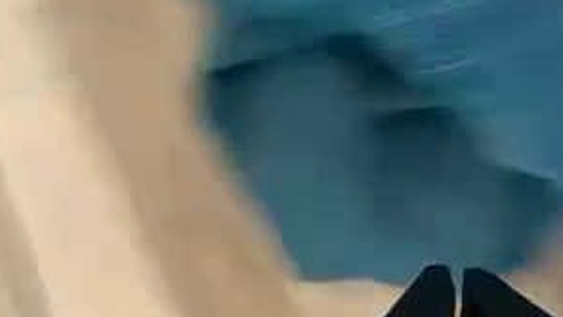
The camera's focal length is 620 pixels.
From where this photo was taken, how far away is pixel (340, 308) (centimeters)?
22.1 cm
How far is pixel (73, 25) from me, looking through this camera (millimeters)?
256 mm
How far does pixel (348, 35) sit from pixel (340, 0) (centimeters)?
1.2 cm
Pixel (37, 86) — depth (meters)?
0.262 m
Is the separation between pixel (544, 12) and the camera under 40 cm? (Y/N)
Y
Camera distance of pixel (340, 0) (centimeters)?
21.9 cm
